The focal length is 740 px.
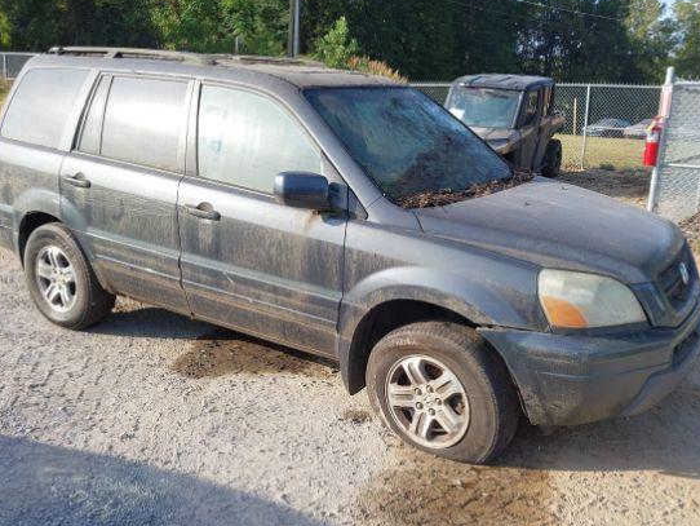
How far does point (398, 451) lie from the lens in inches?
150

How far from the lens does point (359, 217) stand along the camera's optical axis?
378 centimetres

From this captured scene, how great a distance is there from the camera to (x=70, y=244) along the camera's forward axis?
5058 mm

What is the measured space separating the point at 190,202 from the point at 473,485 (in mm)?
2253

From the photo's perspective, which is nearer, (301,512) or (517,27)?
(301,512)

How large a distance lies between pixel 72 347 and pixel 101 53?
210 centimetres

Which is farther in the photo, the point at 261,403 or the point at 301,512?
the point at 261,403

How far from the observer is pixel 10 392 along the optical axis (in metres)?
4.40

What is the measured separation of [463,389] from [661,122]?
5514 millimetres

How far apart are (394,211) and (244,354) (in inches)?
72.1

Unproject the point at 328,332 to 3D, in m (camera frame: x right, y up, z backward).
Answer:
(-0.11, -0.38, -3.98)

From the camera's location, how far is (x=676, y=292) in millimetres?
3699

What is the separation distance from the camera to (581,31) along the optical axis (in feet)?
203

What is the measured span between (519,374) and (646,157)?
530 centimetres

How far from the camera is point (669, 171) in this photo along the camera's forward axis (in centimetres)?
861

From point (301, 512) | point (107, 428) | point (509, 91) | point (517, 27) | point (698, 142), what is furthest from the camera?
point (517, 27)

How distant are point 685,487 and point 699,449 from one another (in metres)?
0.43

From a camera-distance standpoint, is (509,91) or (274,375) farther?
(509,91)

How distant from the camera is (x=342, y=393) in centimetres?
445

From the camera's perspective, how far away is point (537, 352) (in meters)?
3.30

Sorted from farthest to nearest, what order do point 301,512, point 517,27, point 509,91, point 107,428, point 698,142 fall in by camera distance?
1. point 517,27
2. point 509,91
3. point 698,142
4. point 107,428
5. point 301,512

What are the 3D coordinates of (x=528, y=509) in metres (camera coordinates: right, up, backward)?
(0.82, -1.12, -3.33)

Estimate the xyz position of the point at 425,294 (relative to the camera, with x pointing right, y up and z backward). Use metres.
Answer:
(0.36, -0.15, -3.54)
